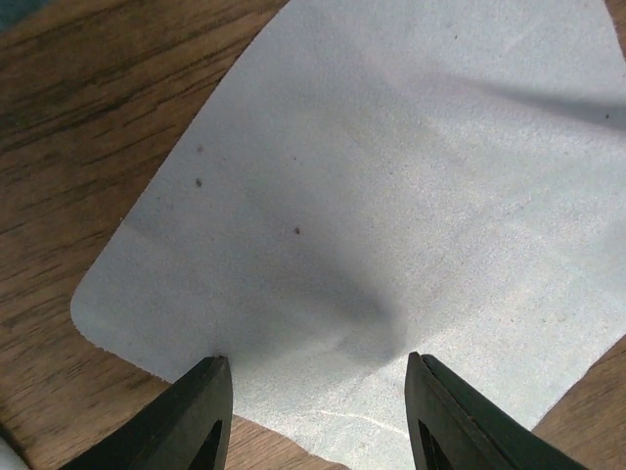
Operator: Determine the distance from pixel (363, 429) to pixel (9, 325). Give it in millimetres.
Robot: 93
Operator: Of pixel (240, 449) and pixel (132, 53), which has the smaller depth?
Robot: pixel (132, 53)
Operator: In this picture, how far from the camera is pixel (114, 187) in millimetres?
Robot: 79
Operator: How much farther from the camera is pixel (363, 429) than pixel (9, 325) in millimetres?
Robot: 27
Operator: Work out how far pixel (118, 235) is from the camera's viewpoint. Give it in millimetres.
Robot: 82
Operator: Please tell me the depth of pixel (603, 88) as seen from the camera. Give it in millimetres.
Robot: 92
